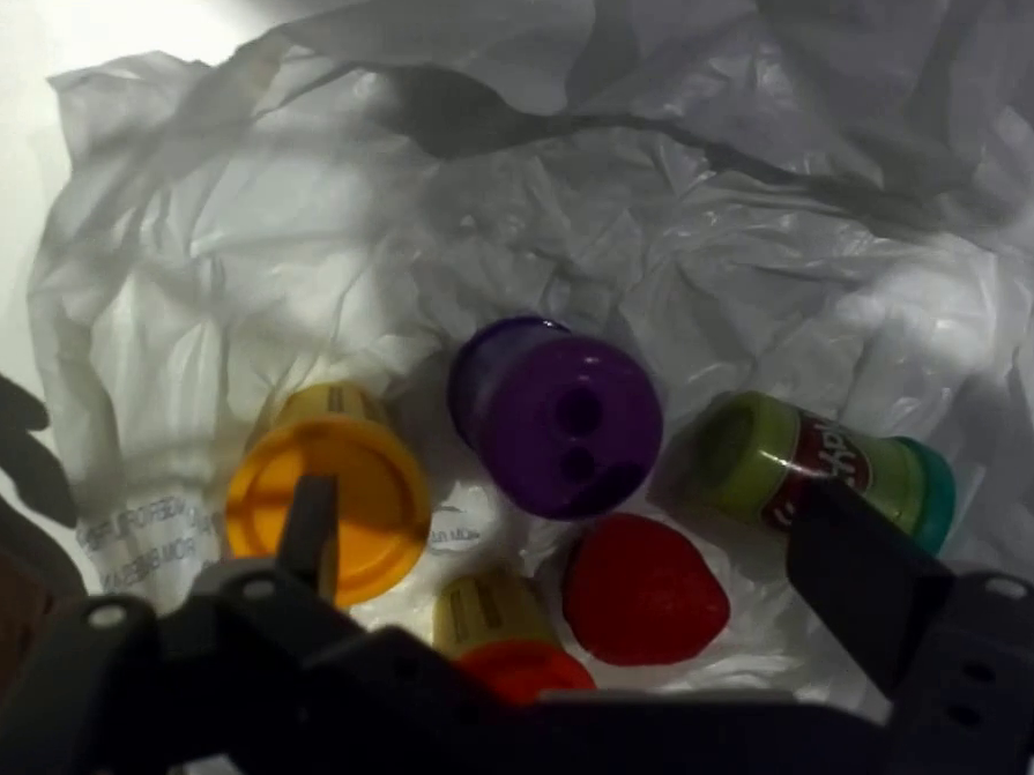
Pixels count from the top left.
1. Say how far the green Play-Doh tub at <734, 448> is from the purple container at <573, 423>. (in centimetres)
7.1cm
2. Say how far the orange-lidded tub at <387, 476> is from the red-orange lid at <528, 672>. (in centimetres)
7.0cm
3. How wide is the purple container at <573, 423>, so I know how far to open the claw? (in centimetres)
4.3cm
